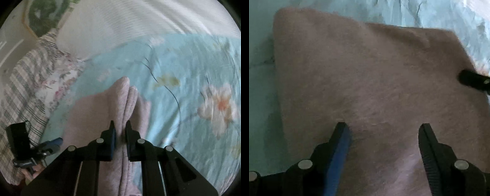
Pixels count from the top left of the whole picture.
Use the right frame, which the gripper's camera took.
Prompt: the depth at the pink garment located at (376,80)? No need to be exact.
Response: About 17 cm

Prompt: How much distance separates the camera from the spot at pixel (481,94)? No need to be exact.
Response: About 20 cm

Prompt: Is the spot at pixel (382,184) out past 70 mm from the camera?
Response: Yes

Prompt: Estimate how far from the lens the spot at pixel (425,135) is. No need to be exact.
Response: About 10 cm

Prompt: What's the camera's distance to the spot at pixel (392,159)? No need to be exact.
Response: About 13 cm

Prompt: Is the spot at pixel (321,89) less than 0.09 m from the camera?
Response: No

